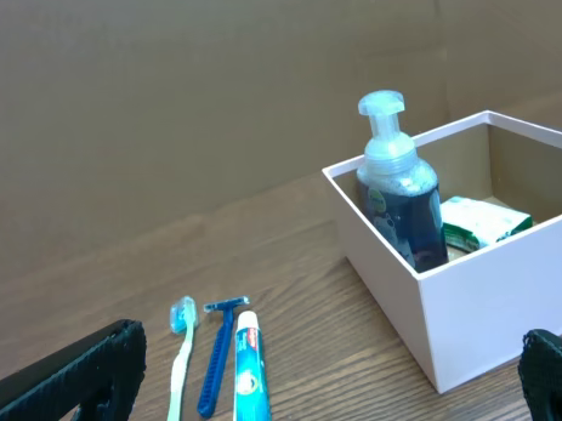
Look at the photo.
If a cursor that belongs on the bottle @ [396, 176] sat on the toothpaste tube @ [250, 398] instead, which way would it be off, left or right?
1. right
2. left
2
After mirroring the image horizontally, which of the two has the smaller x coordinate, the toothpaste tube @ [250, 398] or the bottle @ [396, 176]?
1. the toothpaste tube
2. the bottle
2
